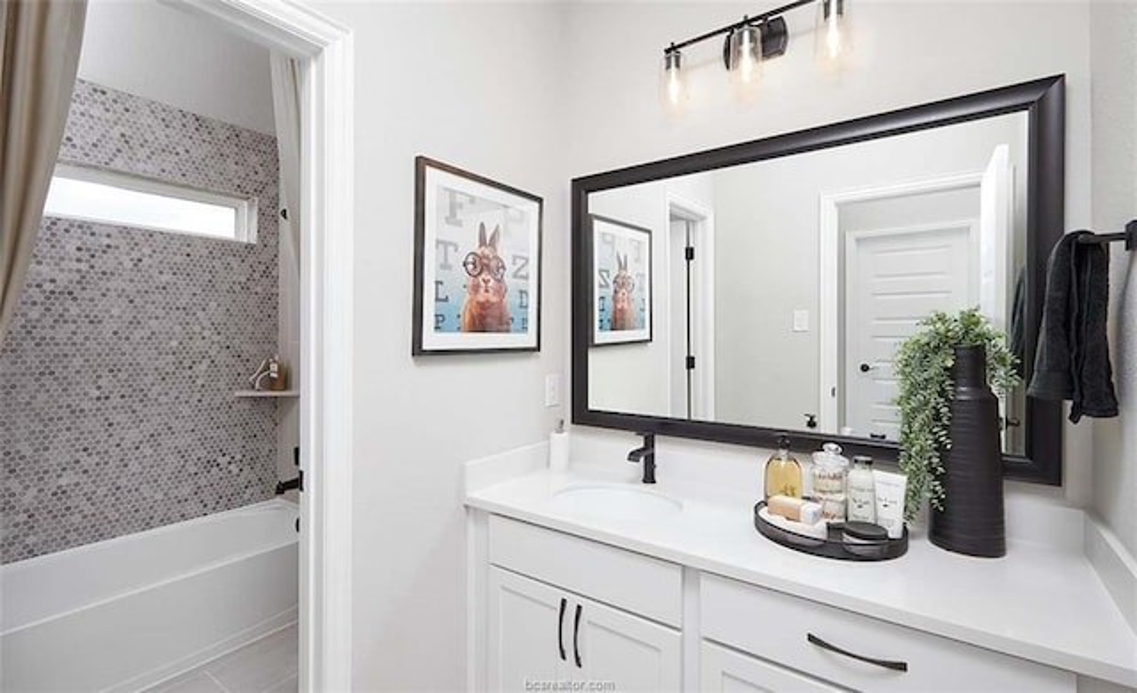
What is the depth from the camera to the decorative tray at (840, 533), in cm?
114.7
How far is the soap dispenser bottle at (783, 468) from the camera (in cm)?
140.2
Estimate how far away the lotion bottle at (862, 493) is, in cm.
124.6
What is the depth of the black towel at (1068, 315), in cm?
98.8
